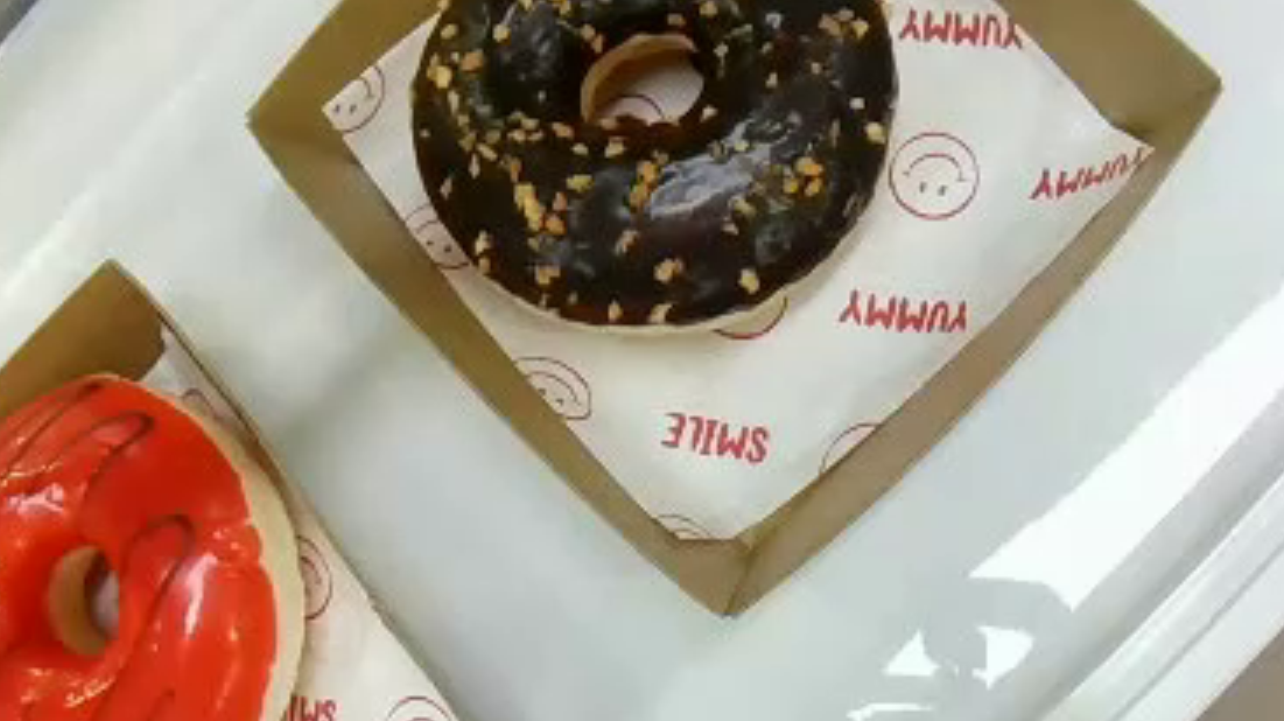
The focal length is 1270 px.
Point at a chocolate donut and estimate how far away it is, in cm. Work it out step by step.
Pixel: (610, 222)
Opposite edges: (414, 105), (890, 105)
Size in pixels = 890 - 414 = 476 px
Actual size: about 9.1 cm
Distance from the camera = focal length * actual size / size in pixels = 1270 * 9.1 / 476 = 24.3 cm
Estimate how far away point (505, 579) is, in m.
0.25
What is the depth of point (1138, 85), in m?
0.23
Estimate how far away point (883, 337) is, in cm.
24.3
